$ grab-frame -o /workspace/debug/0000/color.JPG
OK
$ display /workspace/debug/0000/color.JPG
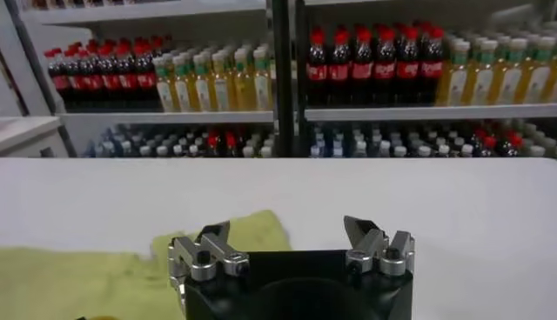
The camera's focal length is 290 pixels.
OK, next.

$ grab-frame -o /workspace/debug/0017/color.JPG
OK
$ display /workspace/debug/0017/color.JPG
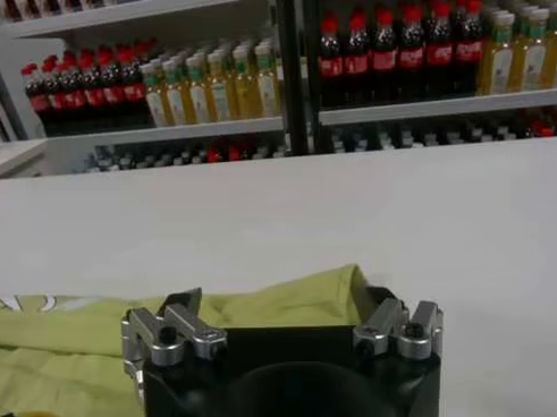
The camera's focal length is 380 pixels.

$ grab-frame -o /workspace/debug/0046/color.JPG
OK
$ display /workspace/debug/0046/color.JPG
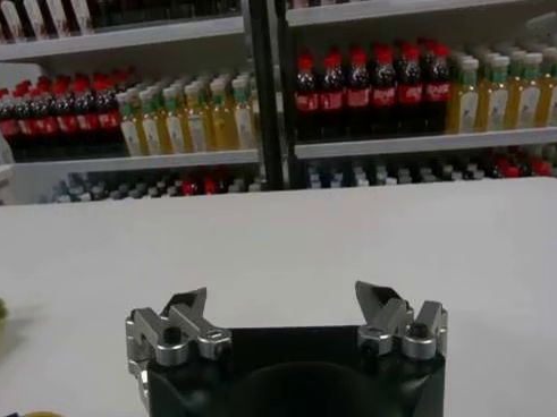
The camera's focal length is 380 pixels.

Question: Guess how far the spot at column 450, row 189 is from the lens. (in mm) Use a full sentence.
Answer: In this image, the depth of the spot at column 450, row 189 is roughly 575 mm.

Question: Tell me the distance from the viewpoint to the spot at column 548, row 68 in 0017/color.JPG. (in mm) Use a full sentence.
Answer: From the lens, the spot at column 548, row 68 in 0017/color.JPG is about 975 mm away.

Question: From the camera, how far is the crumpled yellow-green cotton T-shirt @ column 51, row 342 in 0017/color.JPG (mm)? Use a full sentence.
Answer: The camera sees the crumpled yellow-green cotton T-shirt @ column 51, row 342 in 0017/color.JPG at a depth of 331 mm.

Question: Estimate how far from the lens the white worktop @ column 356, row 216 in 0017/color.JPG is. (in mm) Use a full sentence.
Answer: The white worktop @ column 356, row 216 in 0017/color.JPG lies at roughly 463 mm from the camera.

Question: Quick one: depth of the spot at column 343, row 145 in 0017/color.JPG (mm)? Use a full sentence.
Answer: The distance between the lens and the spot at column 343, row 145 in 0017/color.JPG is 1283 mm.

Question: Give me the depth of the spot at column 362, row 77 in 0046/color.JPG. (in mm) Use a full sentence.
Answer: The spot at column 362, row 77 in 0046/color.JPG has a depth from the camera of 1033 mm.

